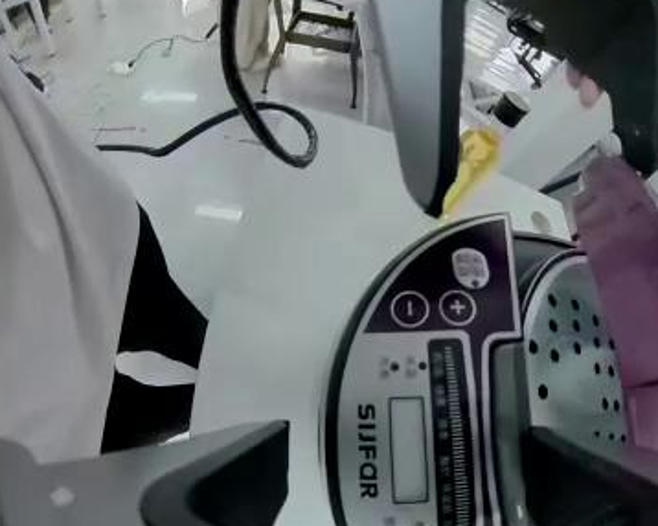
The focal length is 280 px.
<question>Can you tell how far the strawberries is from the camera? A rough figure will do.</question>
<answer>I can't see the strawberries here.</answer>
